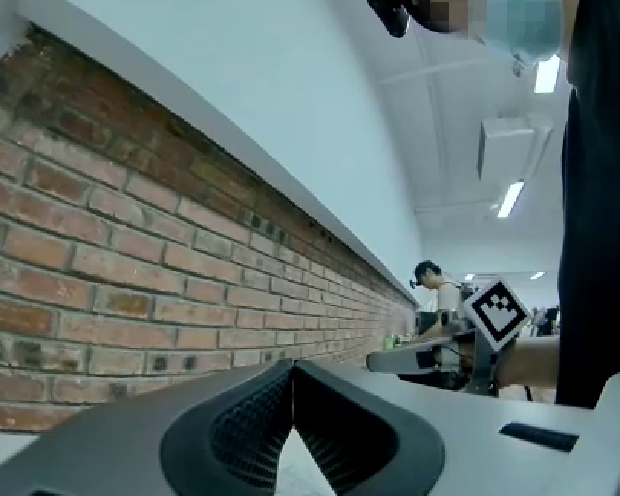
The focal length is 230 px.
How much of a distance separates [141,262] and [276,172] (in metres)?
0.41

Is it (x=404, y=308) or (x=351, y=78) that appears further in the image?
(x=404, y=308)

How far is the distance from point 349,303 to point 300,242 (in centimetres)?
63.4

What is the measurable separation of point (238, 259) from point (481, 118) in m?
2.94

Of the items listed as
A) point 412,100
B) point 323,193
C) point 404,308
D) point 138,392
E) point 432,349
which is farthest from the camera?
point 404,308

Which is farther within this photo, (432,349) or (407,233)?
(407,233)

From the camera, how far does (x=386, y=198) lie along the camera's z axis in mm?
1695

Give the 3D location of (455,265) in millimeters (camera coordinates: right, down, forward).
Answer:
(2970, 342, 4317)

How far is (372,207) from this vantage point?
1.33 metres

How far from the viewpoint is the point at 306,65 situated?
73.7 centimetres

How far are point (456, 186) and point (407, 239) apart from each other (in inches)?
61.86

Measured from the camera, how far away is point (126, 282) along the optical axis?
0.37m

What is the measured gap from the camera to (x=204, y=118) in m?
0.43

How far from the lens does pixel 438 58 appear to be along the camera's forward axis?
153.9cm

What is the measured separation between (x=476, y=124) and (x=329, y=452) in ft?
10.43

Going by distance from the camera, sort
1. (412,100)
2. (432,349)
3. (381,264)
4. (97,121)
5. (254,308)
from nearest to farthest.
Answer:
(432,349) → (97,121) → (254,308) → (381,264) → (412,100)

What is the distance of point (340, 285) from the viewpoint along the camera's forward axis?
49.06 inches

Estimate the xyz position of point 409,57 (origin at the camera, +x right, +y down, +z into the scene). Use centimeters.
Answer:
(86.3, -162.4, 158.5)

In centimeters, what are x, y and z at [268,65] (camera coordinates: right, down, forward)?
(-10.8, -51.2, 54.4)

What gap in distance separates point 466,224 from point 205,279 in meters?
4.94

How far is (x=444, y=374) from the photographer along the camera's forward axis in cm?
22.9

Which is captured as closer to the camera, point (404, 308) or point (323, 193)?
point (323, 193)

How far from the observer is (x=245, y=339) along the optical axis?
2.080ft
